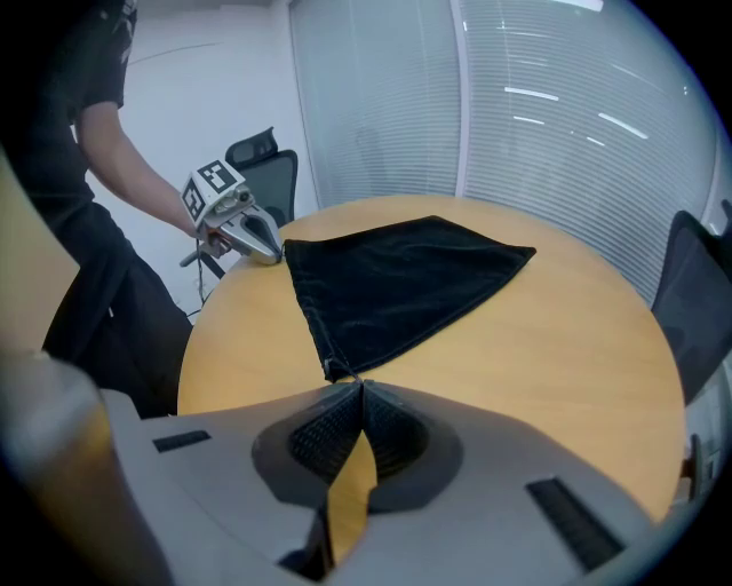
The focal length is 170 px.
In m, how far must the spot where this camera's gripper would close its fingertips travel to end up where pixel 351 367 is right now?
0.022

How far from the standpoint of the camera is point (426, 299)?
177 mm

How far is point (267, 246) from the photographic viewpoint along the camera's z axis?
25.2cm

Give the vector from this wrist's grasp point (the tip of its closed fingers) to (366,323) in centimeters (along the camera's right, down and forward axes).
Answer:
(0.8, -2.7, 5.2)

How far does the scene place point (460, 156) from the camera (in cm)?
54.7

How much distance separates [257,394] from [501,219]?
2.095 ft

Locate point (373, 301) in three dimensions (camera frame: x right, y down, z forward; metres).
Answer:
(0.008, 0.007, 0.180)

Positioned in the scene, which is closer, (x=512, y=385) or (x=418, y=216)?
(x=512, y=385)

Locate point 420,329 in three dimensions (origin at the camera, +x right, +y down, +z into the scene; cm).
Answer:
(4.9, 3.0, 14.9)

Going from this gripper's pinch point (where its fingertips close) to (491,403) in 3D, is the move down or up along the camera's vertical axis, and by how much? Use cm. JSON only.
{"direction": "down", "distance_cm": 2.4}

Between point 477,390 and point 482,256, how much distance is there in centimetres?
20.1

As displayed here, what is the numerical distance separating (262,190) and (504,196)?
1117 millimetres

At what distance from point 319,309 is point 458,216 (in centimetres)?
43.6

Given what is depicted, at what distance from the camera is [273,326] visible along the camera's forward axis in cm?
16.4

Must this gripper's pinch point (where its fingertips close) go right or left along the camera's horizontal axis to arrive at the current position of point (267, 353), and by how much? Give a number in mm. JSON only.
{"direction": "left", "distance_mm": 83}

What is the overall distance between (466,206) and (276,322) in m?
0.635

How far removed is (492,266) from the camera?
0.211m

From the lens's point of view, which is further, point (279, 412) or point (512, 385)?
point (512, 385)

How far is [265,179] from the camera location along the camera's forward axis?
2.295ft

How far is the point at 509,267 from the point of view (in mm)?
206

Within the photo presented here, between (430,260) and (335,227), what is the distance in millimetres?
246

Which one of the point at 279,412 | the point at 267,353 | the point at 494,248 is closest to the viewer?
the point at 279,412

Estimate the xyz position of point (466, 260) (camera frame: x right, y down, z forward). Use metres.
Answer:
(0.145, -0.051, 0.226)

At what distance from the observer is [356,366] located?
12.8 cm

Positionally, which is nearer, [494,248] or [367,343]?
[367,343]

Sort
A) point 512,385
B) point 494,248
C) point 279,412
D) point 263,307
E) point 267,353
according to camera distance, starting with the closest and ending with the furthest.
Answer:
point 279,412 → point 512,385 → point 267,353 → point 263,307 → point 494,248

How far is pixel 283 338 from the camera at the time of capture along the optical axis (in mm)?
153
